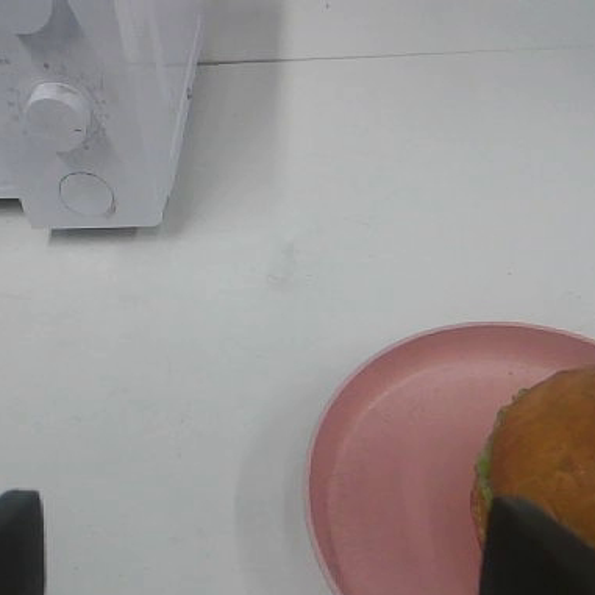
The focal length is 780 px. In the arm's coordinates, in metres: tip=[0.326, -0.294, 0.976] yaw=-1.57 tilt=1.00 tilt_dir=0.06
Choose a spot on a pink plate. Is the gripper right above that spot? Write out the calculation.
Pink plate: at (394, 486)
Spot straight below the gripper: below the image
Offset right in the image ≈ 0.045 m
Offset up in the image ≈ 0.130 m
Image right, in the arm's axes = (cos(yaw), sin(yaw)) = (cos(-1.57), sin(-1.57)) = (0.001, -1.000)
Image up, in the arm's axes = (-sin(yaw), cos(yaw)) = (1.000, 0.001)
Move = offset right · image right + offset up · image up = 0.045 · (0.001, -1.000) + 0.130 · (1.000, 0.001) = (0.130, -0.045) m
Target = tip + move = (0.326, -0.294) + (0.130, -0.045) = (0.456, -0.339) m
Length of the move = √(0.130² + (-0.045)²) = 0.138 m
Lined up (within 0.02 m)? 0.138 ≥ 0.02, so no
